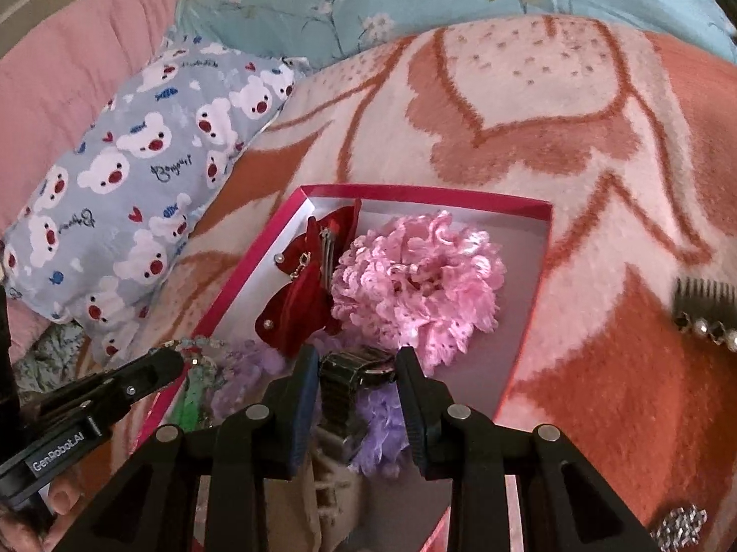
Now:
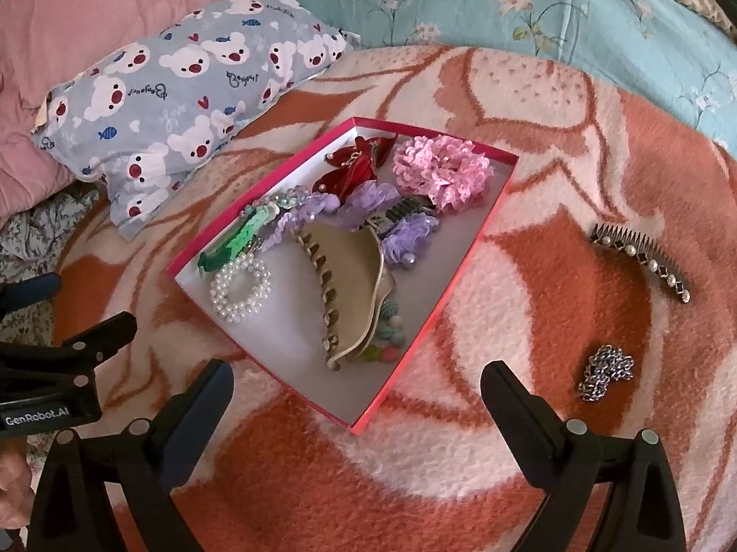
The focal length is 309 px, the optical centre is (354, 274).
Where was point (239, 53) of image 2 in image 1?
[160, 138]
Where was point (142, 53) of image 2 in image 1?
[60, 178]
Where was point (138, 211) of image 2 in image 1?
[114, 349]
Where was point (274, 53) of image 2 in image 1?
[203, 119]
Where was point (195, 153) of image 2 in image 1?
[150, 272]
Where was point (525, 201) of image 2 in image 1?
[573, 282]
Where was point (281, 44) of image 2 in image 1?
[209, 105]
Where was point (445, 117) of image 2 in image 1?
[427, 145]
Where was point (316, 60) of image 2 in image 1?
[262, 106]
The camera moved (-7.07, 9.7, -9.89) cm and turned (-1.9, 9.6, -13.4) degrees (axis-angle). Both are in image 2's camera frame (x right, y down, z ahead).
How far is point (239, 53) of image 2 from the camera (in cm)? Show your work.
Match in image 1: (160, 138)
Lens distortion: too large to triangulate
Depth by eye ≈ 35.8 cm
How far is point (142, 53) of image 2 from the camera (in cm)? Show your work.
Match in image 1: (60, 178)
Lens distortion: too large to triangulate
Depth by eye ≈ 27.4 cm
